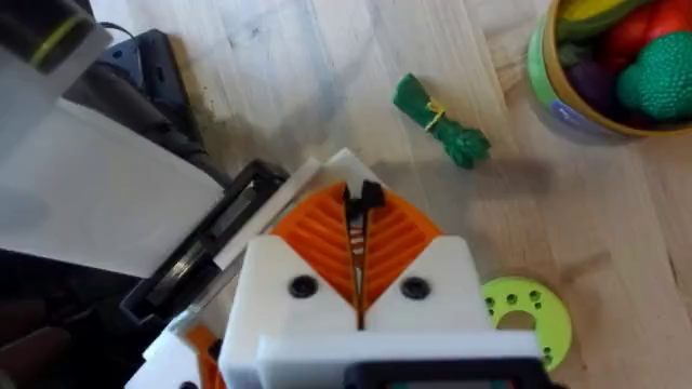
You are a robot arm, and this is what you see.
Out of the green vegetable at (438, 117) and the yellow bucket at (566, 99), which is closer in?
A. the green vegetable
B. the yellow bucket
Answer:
B
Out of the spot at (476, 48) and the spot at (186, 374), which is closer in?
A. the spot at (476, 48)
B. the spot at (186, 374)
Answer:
B
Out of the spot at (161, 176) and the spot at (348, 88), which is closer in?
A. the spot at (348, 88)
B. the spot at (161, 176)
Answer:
B
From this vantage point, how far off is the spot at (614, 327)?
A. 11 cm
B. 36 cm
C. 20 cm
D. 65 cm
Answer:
B
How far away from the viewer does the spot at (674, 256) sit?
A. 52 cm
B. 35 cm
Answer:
B
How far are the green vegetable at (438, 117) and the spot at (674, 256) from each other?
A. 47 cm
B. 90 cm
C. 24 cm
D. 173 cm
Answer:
C
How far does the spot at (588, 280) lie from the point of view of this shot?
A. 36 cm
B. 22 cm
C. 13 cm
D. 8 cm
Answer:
A
